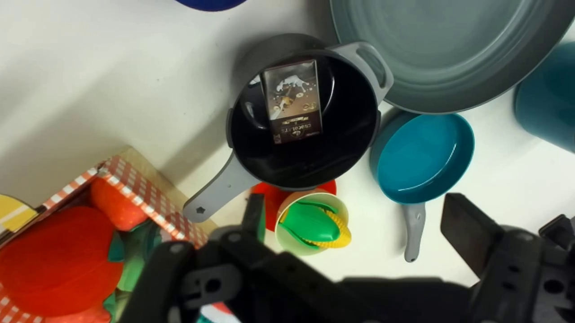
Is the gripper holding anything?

No, its fingers are open and it does not appear to be holding anything.

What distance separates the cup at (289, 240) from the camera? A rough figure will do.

about 35 centimetres

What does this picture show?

A black gripper is above a white surface with toy-like cookware, a cup of play food and a basket with a checked lining.

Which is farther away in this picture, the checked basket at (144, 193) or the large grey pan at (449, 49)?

the large grey pan

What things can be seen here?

Pans, a pot, cups, play food, a small dark packet, a basket

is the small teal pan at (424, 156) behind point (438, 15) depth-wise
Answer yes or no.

yes

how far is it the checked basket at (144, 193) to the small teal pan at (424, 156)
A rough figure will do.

about 31 centimetres

